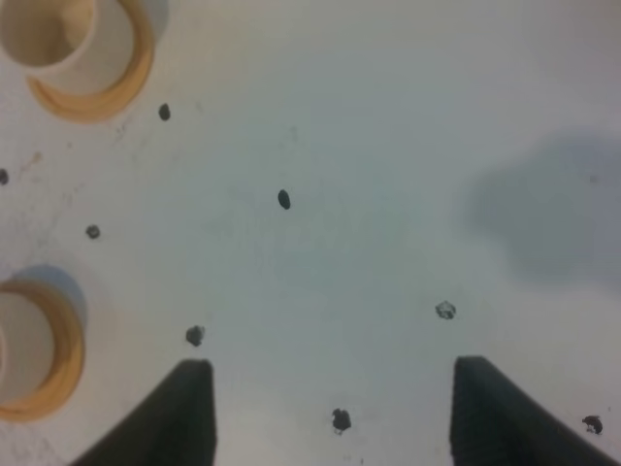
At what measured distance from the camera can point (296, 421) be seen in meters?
0.280

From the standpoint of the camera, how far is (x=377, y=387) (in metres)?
0.272

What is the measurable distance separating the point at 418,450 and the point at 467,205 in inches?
4.43

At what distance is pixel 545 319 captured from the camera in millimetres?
258

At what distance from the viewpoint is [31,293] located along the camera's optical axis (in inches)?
12.14

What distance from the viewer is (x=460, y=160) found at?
27.0 cm

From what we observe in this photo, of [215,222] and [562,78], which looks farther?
[215,222]

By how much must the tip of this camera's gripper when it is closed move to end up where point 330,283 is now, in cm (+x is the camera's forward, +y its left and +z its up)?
(16.0, -0.6, 0.6)

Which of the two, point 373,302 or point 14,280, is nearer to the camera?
point 373,302

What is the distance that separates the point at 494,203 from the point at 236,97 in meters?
0.135

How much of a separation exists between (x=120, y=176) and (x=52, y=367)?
10.3cm

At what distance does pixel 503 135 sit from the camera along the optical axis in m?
0.267

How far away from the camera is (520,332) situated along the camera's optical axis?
0.260 m

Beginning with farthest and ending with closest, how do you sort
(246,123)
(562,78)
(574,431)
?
1. (246,123)
2. (562,78)
3. (574,431)

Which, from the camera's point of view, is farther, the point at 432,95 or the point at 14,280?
the point at 14,280

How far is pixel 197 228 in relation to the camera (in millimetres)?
297

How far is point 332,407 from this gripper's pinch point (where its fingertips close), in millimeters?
164

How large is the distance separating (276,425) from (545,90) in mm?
196

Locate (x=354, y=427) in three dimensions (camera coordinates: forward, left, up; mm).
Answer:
(273, -19, -89)

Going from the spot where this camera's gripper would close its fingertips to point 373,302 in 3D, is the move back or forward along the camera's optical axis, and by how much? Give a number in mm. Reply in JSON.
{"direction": "forward", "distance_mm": 155}

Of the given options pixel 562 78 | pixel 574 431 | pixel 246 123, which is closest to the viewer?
pixel 574 431

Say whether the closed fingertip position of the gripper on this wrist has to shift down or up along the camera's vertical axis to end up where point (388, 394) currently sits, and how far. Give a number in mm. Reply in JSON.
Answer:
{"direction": "down", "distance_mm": 43}

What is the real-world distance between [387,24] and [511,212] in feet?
0.344

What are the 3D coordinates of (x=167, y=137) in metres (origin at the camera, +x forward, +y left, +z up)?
(0.303, 0.074, 0.049)

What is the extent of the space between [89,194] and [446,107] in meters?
0.186

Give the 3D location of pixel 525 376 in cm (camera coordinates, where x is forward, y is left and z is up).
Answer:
(25.8, -9.2, -6.2)

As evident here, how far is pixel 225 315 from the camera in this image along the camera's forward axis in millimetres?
290
